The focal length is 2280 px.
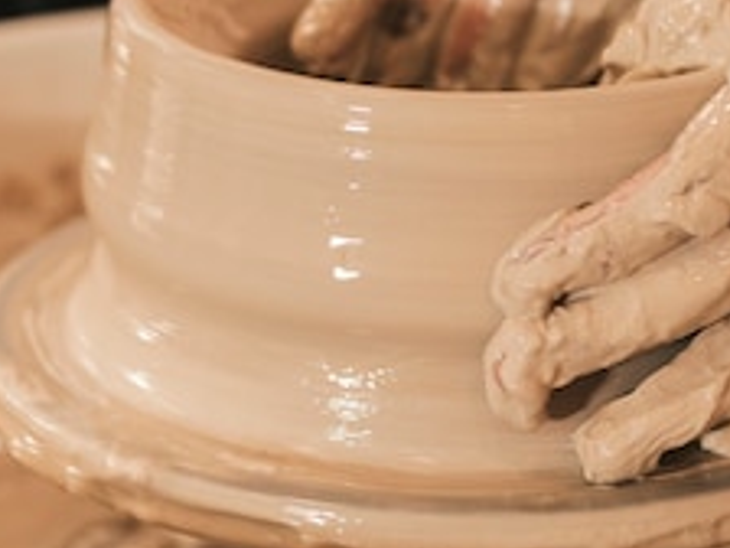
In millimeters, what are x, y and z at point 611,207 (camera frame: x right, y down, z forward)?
(84, -23, 779)

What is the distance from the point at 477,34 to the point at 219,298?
204 mm

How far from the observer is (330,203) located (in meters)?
0.83

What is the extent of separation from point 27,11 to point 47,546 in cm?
39

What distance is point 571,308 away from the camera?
791 mm

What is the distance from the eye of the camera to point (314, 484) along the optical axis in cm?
83

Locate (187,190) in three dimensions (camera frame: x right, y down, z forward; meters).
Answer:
(-0.07, -0.03, 0.86)

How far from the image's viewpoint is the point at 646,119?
0.80m

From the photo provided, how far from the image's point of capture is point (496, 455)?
84cm

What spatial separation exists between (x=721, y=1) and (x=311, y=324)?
0.19m

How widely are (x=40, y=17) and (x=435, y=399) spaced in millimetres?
577

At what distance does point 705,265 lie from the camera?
2.53ft

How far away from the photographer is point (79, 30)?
1.27 m

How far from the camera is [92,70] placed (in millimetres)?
1278

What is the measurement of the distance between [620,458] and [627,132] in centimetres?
12

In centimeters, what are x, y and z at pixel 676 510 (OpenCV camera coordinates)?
(11, 8, 81)

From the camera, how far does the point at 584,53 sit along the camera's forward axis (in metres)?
1.00

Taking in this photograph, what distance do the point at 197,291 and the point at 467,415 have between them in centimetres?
11
